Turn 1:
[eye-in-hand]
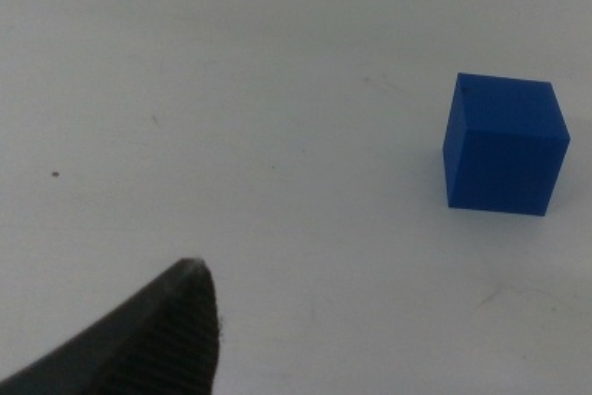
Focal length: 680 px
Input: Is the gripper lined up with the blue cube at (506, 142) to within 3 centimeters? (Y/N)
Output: N
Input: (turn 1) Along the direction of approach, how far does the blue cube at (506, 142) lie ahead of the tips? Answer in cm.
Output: 20.6 centimeters
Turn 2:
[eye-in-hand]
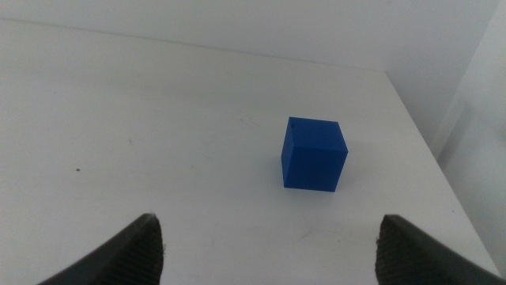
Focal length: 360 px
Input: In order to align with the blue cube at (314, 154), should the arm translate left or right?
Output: right
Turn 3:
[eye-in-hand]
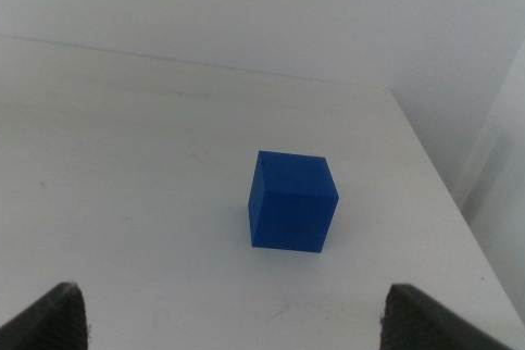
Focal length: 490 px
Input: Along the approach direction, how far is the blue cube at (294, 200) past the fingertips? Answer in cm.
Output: 20.7 centimeters
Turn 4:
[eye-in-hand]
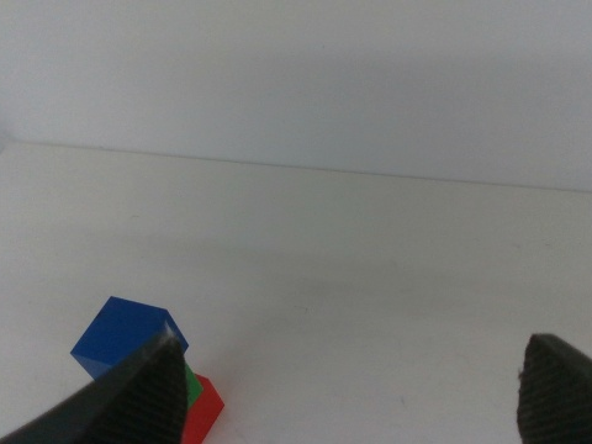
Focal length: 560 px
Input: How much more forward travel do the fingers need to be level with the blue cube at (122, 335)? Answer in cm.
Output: 24.0 centimeters
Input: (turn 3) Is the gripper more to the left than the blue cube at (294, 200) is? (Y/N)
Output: Y
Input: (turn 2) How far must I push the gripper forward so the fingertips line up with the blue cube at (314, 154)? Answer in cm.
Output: 20.5 centimeters
